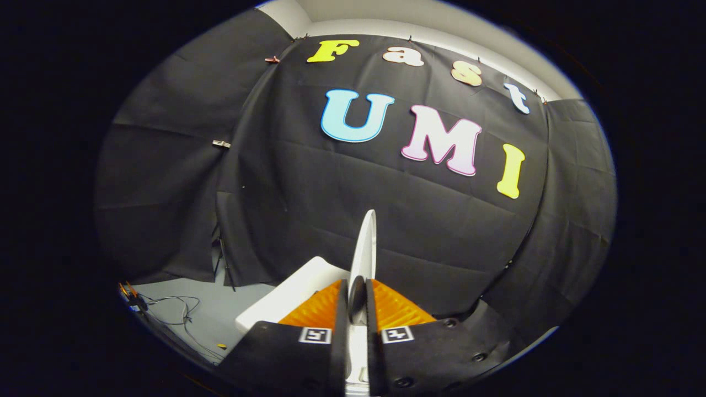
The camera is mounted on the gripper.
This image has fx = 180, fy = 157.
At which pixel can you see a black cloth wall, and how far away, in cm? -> 309,198, 82 cm
